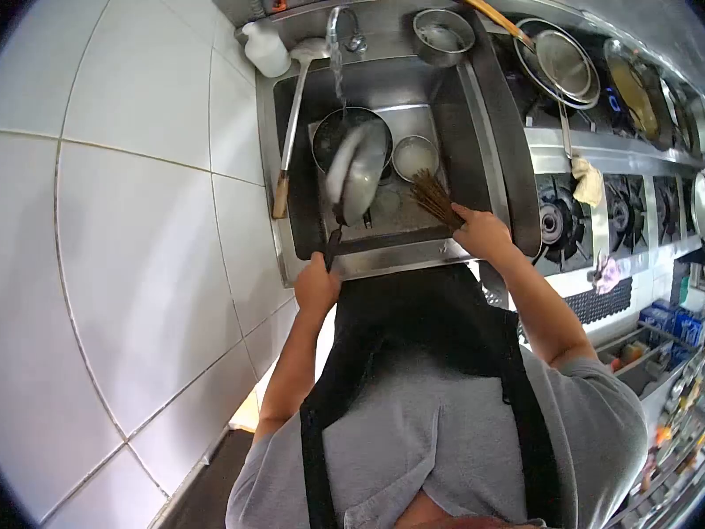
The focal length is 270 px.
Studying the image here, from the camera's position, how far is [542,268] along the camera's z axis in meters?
0.65

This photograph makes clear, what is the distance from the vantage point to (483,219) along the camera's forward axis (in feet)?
1.59

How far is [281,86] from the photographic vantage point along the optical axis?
1.966 ft

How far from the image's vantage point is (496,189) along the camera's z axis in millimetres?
603

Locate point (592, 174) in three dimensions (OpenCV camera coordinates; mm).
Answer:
(740, -276, 556)

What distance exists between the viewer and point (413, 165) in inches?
38.35

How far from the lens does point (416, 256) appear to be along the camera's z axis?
2.076ft

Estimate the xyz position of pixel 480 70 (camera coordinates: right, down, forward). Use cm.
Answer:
(33.8, -51.8, 52.4)

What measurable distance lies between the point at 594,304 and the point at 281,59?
2.33 meters

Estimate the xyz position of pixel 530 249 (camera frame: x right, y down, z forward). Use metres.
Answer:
(0.396, -0.031, 0.509)

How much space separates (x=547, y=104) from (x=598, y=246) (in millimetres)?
485

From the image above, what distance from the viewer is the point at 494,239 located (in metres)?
0.45

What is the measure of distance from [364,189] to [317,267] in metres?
0.29

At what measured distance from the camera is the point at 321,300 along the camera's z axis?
0.53m

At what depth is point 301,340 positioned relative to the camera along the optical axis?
48.6cm
